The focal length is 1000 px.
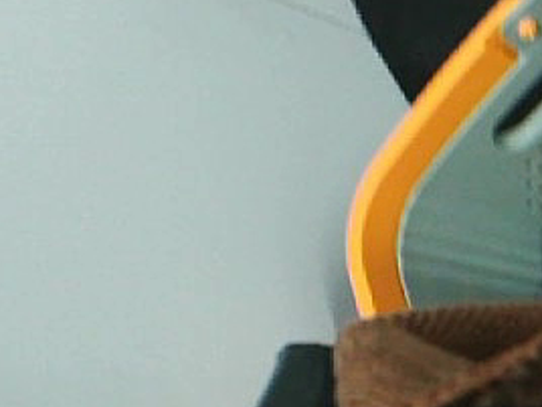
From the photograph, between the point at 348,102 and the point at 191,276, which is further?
the point at 348,102

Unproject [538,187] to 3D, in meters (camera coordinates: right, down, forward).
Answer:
(0.132, -0.008, 0.486)

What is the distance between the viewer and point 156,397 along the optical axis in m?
0.534

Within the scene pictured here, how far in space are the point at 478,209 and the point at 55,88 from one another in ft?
0.865

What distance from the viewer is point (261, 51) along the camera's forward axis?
0.737m

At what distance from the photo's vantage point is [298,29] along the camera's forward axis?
0.781m

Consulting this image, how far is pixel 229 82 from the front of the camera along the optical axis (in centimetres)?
69.7

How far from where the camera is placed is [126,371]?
1.737 ft

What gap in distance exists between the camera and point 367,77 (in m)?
0.808

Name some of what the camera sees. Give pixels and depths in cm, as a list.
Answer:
- orange handle (401, 179): 46.2 cm

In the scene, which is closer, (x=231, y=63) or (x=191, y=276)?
(x=191, y=276)

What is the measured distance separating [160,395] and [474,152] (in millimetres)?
211

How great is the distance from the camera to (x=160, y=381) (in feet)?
1.771

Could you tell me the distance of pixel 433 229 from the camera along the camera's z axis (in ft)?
1.579

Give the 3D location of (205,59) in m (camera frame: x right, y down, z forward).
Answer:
(-0.046, -0.100, 0.694)

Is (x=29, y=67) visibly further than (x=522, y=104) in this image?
Yes

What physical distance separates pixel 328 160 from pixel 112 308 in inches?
9.27

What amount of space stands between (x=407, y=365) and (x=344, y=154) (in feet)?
2.072
